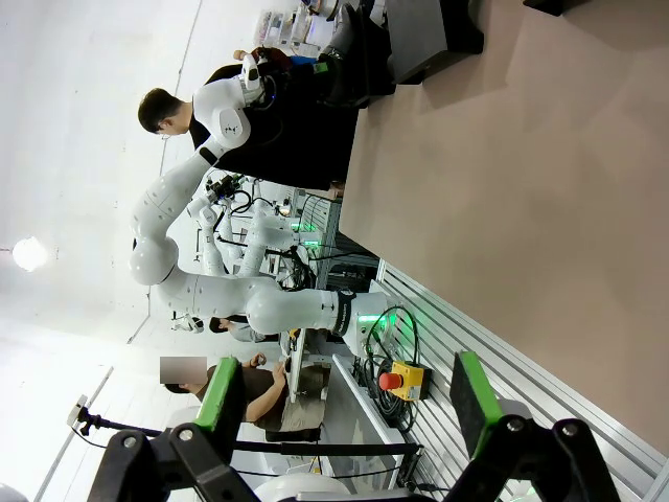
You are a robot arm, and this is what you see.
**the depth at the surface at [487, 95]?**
46.6 centimeters.

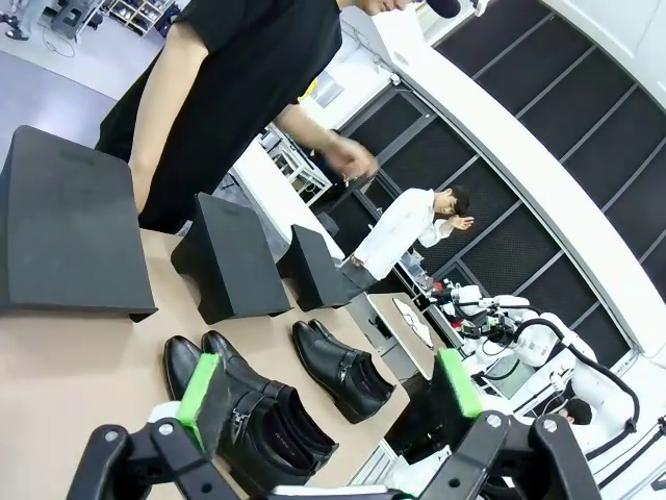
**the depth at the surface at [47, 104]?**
173.6 centimeters.

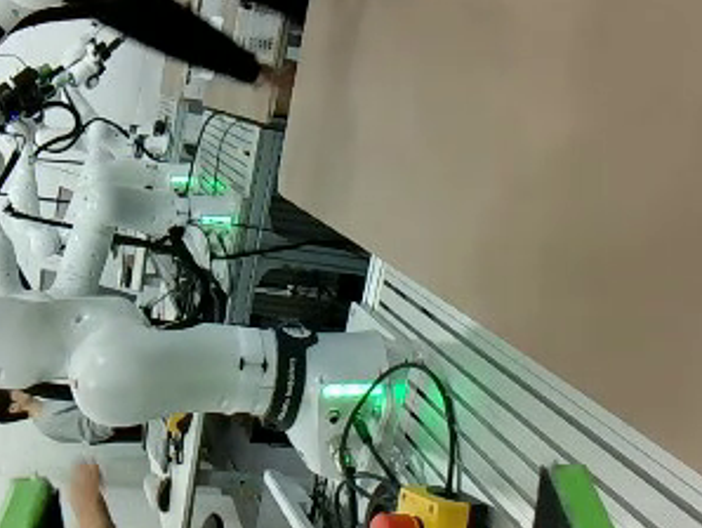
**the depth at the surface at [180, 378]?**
95.9 centimeters.

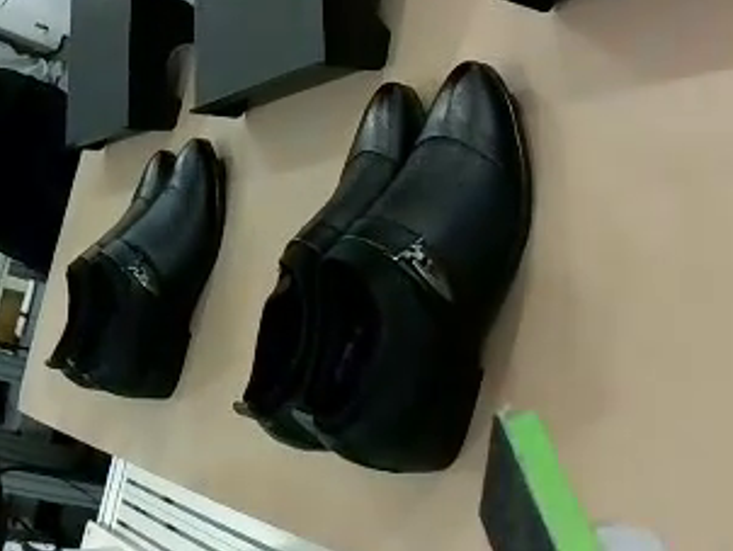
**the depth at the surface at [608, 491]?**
45.2 centimeters.

